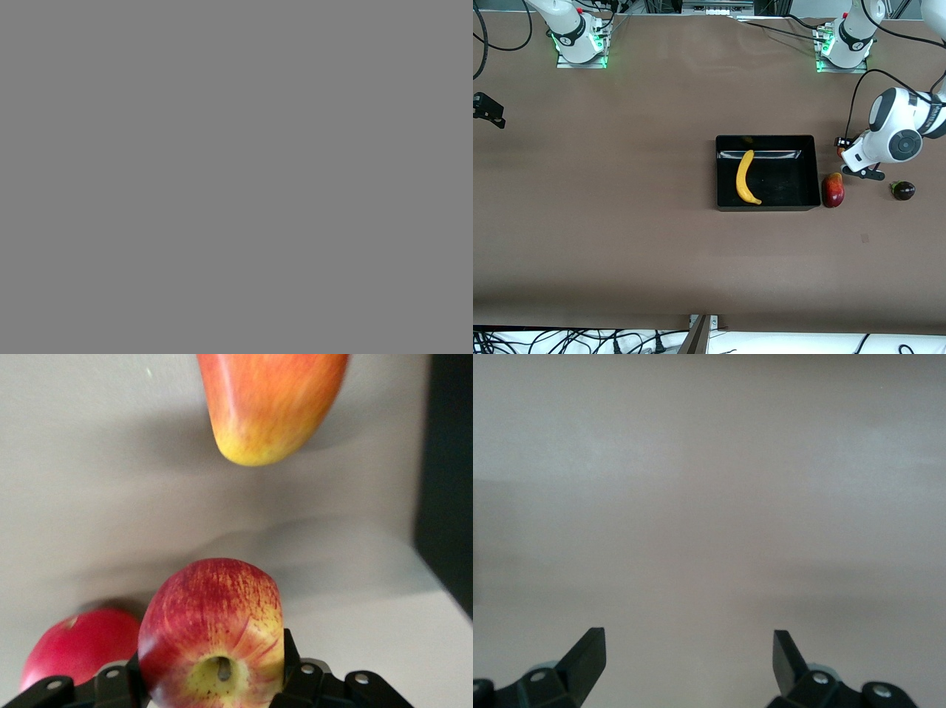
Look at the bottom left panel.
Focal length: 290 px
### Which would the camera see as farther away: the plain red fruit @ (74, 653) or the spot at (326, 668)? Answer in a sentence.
Depth comparison of the plain red fruit @ (74, 653) and the spot at (326, 668): the farther is the plain red fruit @ (74, 653).

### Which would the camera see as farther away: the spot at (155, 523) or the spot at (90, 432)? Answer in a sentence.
Depth comparison of the spot at (155, 523) and the spot at (90, 432): the farther is the spot at (155, 523).

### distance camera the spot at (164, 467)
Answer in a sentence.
The spot at (164, 467) lies at roughly 168 mm from the camera.

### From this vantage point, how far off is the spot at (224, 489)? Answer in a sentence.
The range from the camera to the spot at (224, 489) is 175 mm.

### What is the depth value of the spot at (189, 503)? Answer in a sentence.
The spot at (189, 503) has a depth from the camera of 180 mm.

